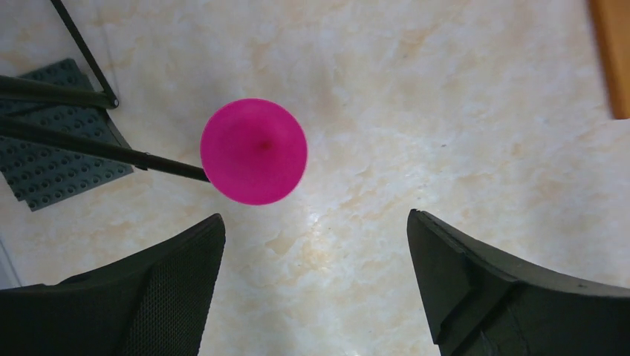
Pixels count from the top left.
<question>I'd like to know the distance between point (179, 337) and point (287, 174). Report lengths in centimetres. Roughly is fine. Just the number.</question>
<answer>17</answer>
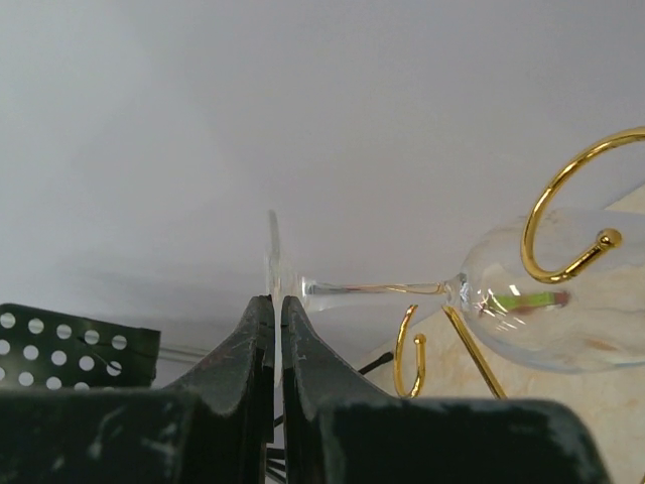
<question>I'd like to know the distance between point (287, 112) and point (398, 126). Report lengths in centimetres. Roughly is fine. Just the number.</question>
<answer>11</answer>
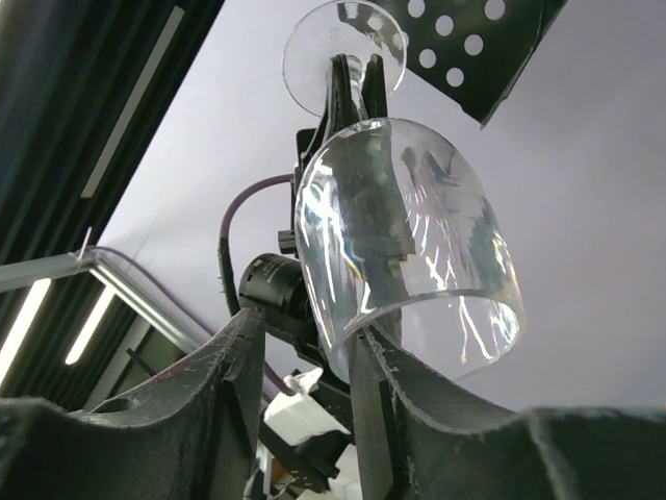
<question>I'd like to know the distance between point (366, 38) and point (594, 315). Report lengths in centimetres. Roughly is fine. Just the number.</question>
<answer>63</answer>
